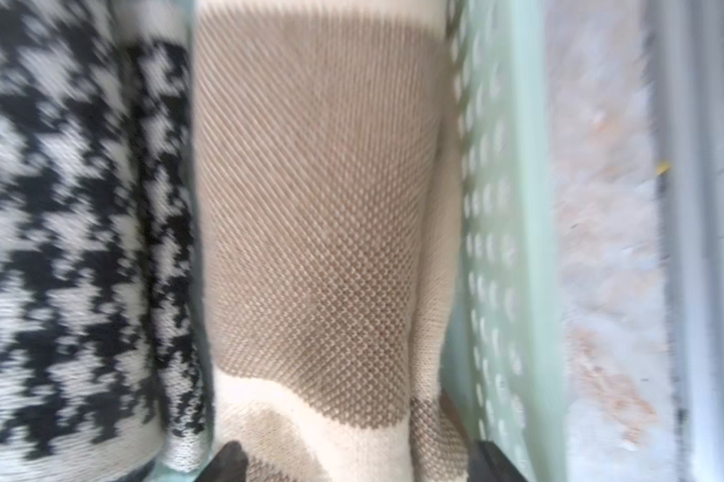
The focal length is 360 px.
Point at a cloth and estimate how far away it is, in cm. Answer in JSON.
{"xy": [323, 70], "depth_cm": 11.6}
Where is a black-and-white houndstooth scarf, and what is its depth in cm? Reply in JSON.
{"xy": [39, 273], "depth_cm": 13.2}
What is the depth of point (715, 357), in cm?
17.5
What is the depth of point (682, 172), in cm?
17.5
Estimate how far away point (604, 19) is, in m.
0.170
